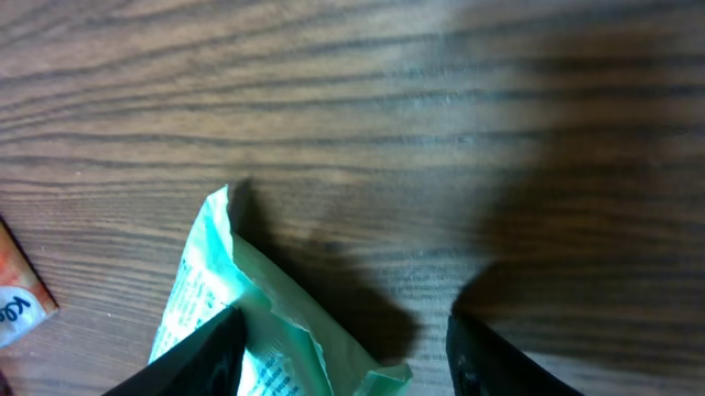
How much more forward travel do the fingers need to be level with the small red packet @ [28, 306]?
6.3 cm.

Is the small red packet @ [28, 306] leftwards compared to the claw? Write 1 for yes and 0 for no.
1

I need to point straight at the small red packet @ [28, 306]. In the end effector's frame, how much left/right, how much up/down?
Left 15.8 cm, down 5.0 cm.

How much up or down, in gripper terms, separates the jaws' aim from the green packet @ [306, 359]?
Down 0.7 cm.

